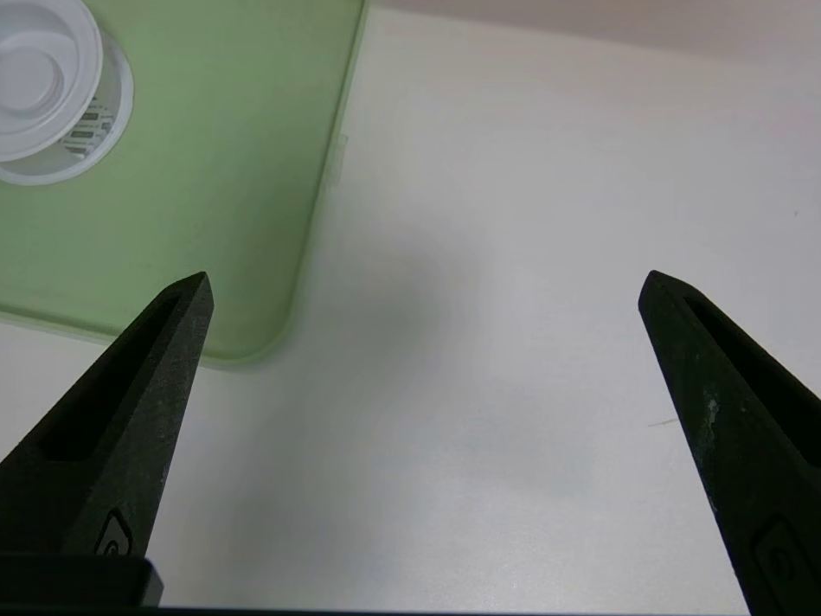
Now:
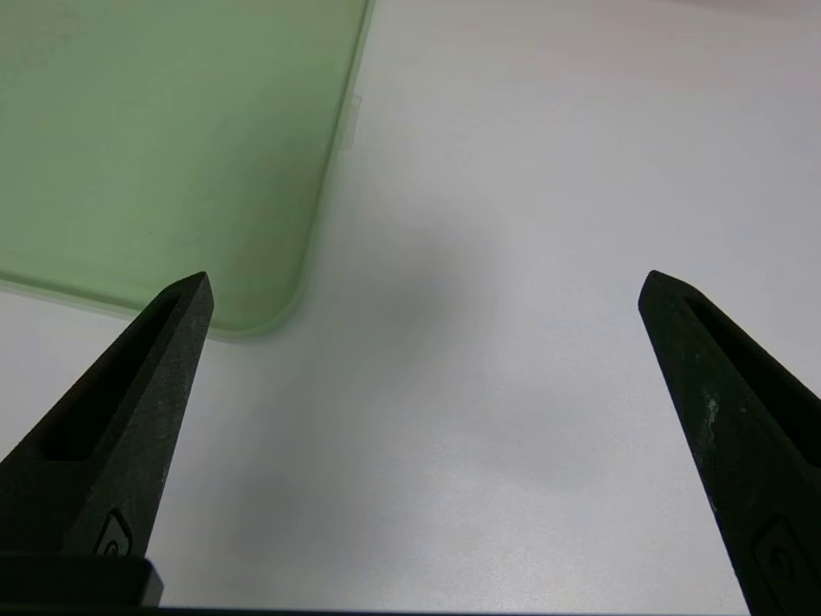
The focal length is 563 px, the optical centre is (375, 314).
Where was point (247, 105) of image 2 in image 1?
[239, 139]
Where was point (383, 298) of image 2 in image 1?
[373, 319]
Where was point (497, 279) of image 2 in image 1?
[480, 299]
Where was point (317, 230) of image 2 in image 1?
[308, 256]
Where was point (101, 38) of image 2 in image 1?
[98, 77]
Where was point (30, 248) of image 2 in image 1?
[31, 278]
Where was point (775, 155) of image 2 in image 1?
[736, 177]
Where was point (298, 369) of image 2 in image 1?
[293, 389]
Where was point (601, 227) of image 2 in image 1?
[577, 247]
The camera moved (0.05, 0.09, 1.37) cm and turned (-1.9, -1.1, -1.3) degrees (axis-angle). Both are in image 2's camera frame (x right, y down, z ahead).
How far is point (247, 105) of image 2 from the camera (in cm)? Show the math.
Match in image 1: (239, 139)
Lens distortion: small
Corrected for the turn = (239, 139) rotated by (1.9, 1.1, 1.3) degrees = (253, 116)
Shift in y = 116 − 105 = 11 px
Pixels from centre = 116 − 314 = -198 px
Depth = (focal length × move down − pixels from centre × move ahead) ÷ shift = (563 × 0.09 − (-198) × 1.37) ÷ 11 = (50.67 − (-271.26)) ÷ 11 = 321.93 ÷ 11 = 29.3 cm
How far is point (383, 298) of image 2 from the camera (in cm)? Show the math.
Match in image 1: (373, 319)
Lens distortion: small
Corrected for the turn = (373, 319) rotated by (1.9, 1.1, 1.3) degrees = (384, 300)
Shift in y = 300 − 298 = 2 px, too small to triangulate
Depth by eye ≈ 28.3 cm
